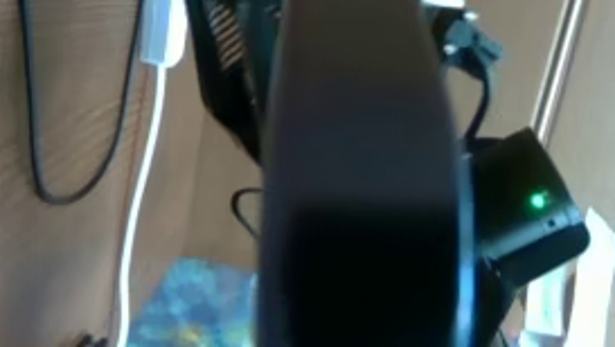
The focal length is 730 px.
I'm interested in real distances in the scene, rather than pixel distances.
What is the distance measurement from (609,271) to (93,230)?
0.719 m

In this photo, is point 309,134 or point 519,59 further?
point 519,59

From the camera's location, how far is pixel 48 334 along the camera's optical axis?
1.695 feet

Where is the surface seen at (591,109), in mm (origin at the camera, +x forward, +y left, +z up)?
(946, -363, 81)

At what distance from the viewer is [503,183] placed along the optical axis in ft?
1.217

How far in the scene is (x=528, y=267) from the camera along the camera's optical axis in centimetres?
38.7

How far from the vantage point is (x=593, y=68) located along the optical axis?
0.933m

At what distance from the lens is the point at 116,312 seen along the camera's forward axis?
0.687m

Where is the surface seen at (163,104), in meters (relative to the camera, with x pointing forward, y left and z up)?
(0.717, 0.141, 0.067)

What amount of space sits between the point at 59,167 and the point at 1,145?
9.4cm

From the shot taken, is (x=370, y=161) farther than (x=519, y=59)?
No

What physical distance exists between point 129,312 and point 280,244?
2.391ft

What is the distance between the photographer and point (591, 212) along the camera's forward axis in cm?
97.8

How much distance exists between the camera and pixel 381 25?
67 mm

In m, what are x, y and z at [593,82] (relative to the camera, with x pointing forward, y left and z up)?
(0.937, -0.362, 0.115)

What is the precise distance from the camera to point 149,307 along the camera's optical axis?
3.440 ft

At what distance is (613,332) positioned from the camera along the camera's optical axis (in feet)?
3.335

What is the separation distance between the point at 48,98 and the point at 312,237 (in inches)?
16.70

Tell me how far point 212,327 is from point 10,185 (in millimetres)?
689

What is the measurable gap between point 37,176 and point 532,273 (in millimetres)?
289
